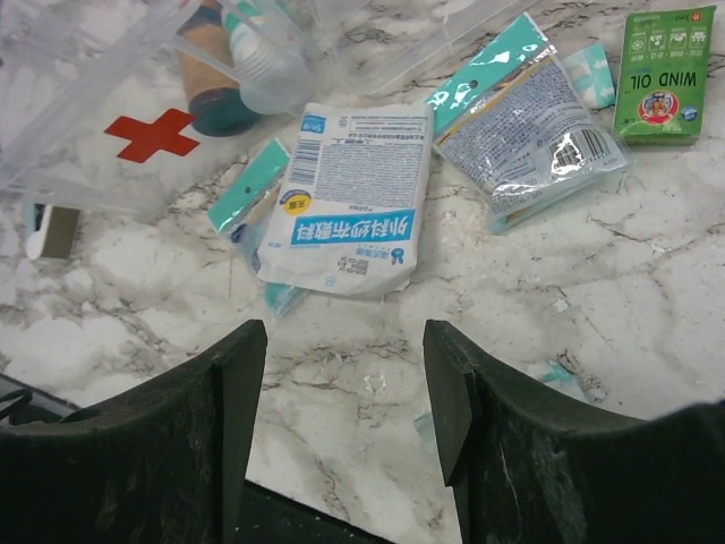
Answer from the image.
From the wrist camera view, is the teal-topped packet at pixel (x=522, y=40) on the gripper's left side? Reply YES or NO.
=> NO
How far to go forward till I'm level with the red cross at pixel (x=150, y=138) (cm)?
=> 16.2
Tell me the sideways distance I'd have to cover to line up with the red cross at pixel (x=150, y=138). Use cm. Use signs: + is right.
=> -12.4
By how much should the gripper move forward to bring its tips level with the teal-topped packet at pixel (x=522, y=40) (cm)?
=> 15.4
